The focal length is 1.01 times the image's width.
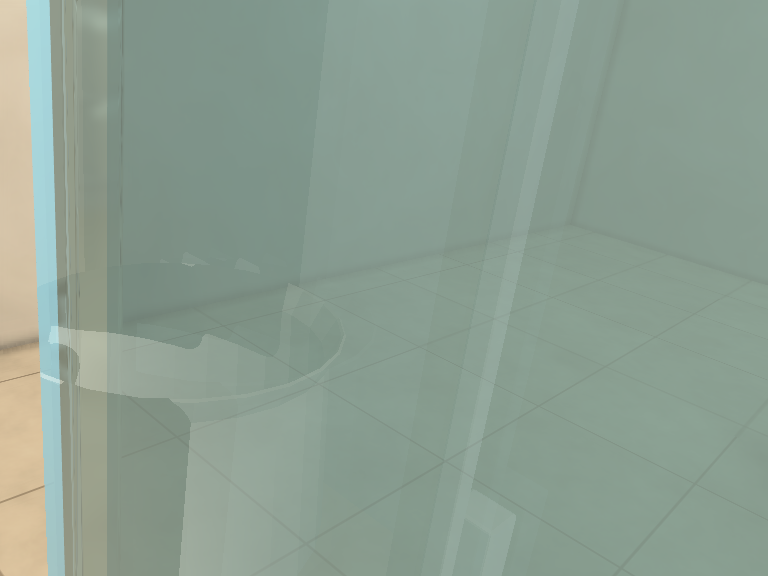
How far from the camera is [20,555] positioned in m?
1.06

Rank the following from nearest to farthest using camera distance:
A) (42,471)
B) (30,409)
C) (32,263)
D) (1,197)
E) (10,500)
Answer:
(10,500), (42,471), (30,409), (1,197), (32,263)

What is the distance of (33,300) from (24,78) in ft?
1.71

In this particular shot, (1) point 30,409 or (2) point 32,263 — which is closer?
(1) point 30,409

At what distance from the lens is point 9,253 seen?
5.188ft

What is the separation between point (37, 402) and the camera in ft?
4.78

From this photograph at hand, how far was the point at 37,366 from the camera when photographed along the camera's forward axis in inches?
62.77

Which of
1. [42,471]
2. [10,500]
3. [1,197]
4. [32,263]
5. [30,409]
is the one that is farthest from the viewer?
[32,263]

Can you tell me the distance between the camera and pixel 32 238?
1609mm

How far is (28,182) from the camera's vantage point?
156.0cm

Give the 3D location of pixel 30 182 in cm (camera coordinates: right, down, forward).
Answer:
(-80.8, -24.1, 156.3)

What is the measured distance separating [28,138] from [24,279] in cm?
33.5

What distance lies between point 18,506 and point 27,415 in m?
0.29

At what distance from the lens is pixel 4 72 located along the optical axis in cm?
144.9

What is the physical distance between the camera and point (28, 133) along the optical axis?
1.52 meters

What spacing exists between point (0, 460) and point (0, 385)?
287mm

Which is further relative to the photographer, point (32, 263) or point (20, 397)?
point (32, 263)

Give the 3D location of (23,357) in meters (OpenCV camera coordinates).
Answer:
(-0.856, 0.165, 1.623)

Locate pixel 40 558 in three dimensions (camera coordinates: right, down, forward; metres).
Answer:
(-0.534, 0.421, 1.063)

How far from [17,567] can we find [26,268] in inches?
31.62

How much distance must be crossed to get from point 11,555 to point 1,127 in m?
0.91

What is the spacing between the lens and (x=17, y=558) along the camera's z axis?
3.467 ft
